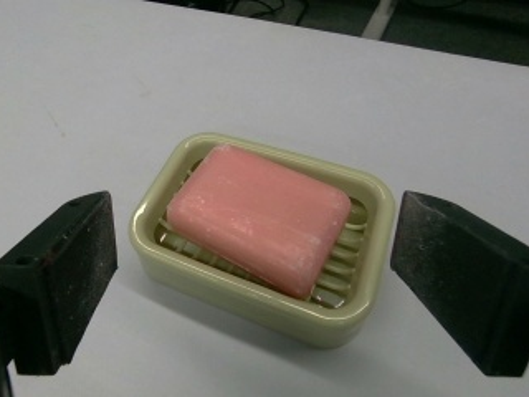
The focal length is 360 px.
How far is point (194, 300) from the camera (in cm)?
19.1
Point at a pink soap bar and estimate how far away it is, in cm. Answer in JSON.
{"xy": [250, 209], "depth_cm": 16.6}
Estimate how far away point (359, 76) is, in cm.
27.8
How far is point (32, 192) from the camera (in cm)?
24.3
